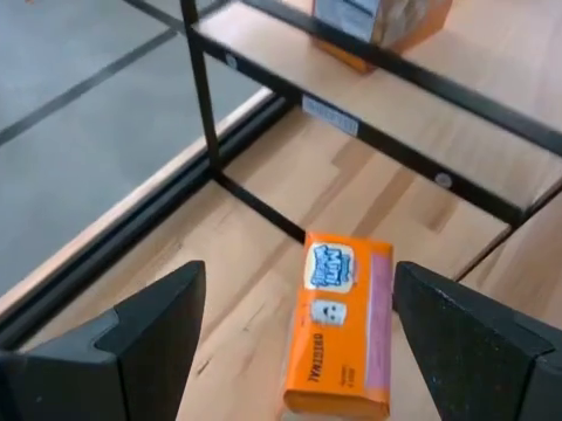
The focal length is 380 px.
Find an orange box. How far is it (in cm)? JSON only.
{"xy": [344, 322], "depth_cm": 14.9}
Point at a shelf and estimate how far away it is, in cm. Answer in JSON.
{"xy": [385, 129], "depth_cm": 17.5}
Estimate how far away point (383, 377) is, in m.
0.140
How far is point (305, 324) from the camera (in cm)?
15.0
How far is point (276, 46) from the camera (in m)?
0.206
